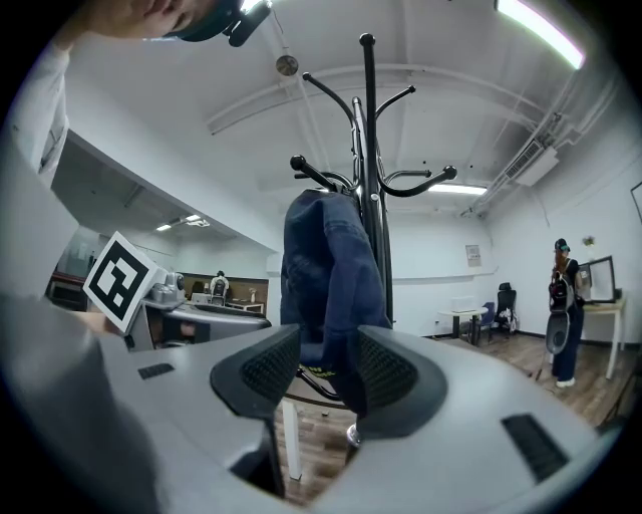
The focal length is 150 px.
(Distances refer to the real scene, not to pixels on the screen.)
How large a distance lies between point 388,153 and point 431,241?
2187 mm

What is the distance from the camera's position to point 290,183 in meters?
2.96

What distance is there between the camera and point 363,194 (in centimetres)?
20.9

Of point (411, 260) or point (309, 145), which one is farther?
point (411, 260)

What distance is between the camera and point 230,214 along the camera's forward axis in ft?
8.04

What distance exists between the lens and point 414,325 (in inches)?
113.27

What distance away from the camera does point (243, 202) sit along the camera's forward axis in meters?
2.74

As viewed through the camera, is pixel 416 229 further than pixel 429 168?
Yes

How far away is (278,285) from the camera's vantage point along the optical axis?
12.005 feet

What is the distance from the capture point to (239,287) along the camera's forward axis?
3.92 meters

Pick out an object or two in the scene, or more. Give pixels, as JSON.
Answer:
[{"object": "cap", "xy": [205, 22]}]

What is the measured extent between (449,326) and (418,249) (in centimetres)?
194.6

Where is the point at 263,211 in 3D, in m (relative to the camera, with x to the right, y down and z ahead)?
(-1.365, -0.992, 3.305)

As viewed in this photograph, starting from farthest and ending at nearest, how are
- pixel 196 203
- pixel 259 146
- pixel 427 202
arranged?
pixel 427 202 → pixel 259 146 → pixel 196 203

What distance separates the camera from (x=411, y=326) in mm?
2891

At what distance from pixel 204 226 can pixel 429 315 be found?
624.7 centimetres

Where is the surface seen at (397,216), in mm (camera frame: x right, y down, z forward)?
(1811, -911, 3372)

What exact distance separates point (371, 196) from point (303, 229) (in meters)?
0.12
